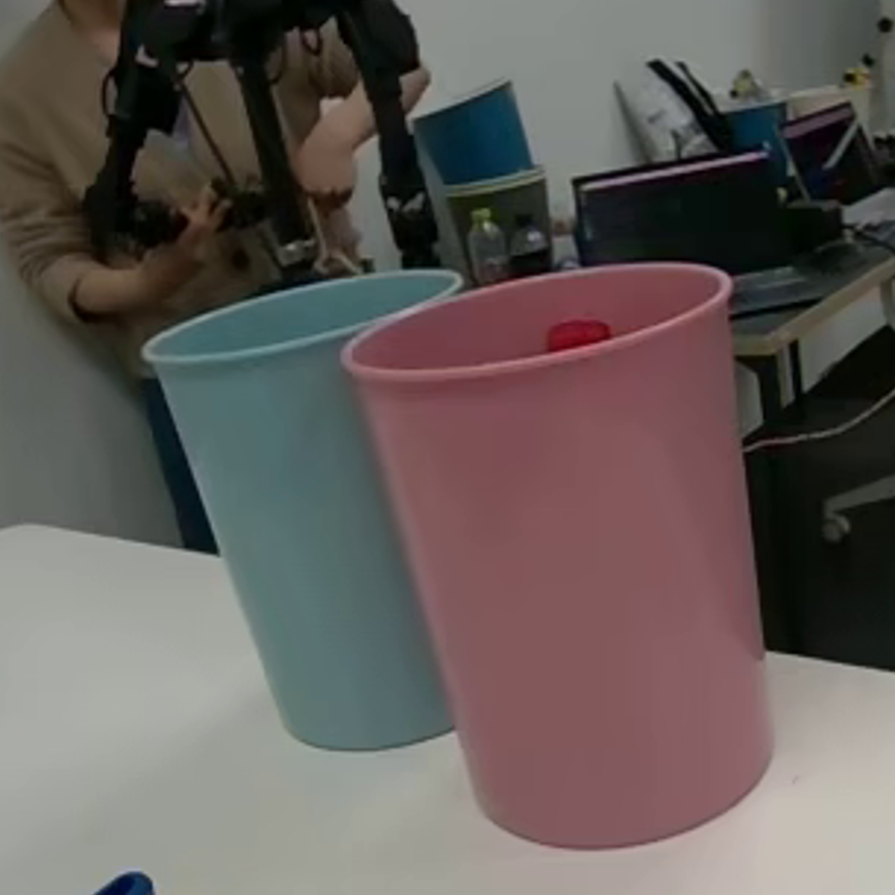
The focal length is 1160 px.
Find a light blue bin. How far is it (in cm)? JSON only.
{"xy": [286, 465], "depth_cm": 53.8}
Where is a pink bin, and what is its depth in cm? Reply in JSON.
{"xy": [585, 570], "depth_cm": 44.3}
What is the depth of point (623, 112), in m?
2.484
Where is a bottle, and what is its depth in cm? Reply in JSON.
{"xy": [485, 250], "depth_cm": 169.9}
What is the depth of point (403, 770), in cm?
58.3
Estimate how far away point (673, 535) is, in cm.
44.9
